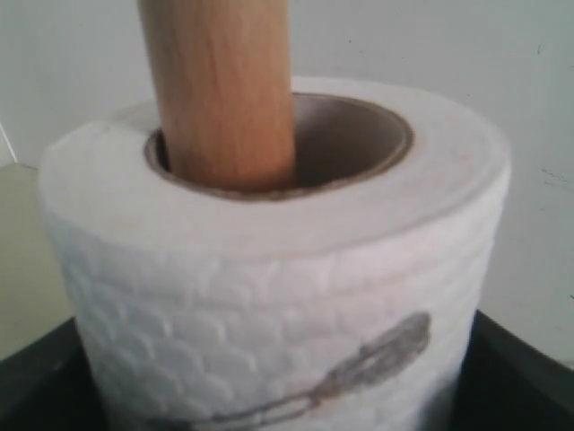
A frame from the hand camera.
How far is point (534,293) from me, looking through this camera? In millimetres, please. 326
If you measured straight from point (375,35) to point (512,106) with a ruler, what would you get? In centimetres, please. 9.4
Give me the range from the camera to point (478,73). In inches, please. 10.5
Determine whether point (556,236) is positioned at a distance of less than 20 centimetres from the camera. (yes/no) No
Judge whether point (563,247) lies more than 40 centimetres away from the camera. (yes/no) No
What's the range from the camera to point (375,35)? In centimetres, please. 28.7
